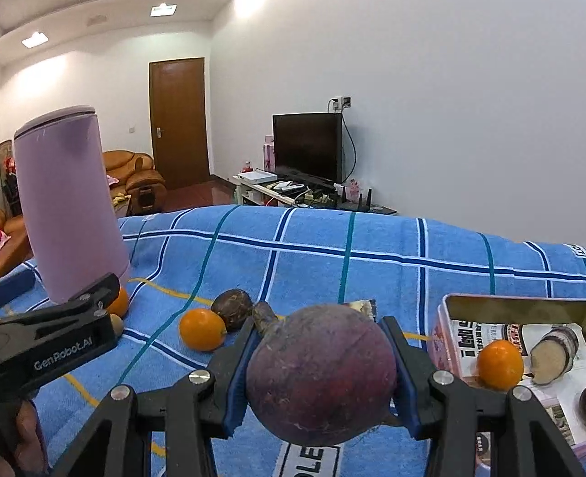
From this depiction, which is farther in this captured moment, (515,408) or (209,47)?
(209,47)

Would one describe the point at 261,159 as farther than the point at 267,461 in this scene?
Yes

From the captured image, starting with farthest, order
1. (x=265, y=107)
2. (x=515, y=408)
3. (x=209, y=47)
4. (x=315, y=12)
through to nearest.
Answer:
(x=209, y=47)
(x=265, y=107)
(x=315, y=12)
(x=515, y=408)

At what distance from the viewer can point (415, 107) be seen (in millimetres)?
1245

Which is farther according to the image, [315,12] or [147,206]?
[147,206]

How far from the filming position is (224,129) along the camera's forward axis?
354.9 centimetres

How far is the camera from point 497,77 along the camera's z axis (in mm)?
824

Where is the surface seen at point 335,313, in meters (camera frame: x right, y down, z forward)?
(0.013, 0.023, 0.081)

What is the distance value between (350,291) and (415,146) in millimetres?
1323

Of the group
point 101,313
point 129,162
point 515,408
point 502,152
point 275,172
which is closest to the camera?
point 515,408

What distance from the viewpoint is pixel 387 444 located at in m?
0.132

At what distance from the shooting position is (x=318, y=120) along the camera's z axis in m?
1.714

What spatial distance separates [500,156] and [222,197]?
319.1 centimetres

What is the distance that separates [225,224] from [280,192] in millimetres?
1590

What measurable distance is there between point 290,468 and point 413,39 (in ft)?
5.476

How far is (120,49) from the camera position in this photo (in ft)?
9.483

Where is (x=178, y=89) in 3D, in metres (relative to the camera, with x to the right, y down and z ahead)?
(-1.823, -2.309, 3.629)

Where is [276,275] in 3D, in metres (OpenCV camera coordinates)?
(-0.017, 0.039, 0.290)

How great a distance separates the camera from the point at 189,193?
3863 mm

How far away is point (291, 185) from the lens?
198.2 centimetres

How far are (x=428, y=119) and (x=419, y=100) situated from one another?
120 mm

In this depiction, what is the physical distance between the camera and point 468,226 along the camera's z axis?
116.3cm

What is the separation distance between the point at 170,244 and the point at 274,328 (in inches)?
11.84
